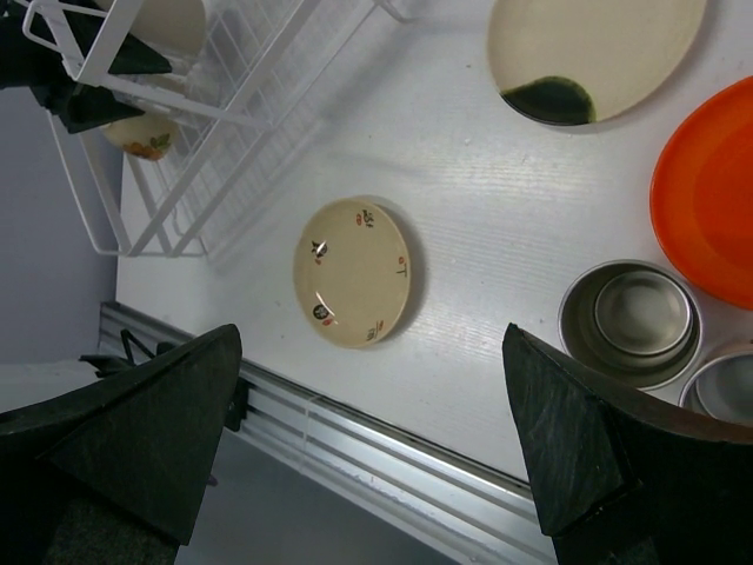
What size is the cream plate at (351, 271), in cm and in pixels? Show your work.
Physical span ~ 15.2 cm
Edge pixels: (352, 198), (352, 347)
Span in the image = 347 - 198 = 149 px
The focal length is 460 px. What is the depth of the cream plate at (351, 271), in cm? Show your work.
Distance from the camera = focal length * physical span / span in the image = 460 * 15.2 / 149 = 46.9 cm
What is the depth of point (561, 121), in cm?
35.2
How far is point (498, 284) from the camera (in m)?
0.399
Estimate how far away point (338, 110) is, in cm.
49.1
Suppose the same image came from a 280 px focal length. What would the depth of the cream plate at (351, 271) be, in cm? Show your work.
Distance from the camera = focal length * physical span / span in the image = 280 * 15.2 / 149 = 28.6 cm
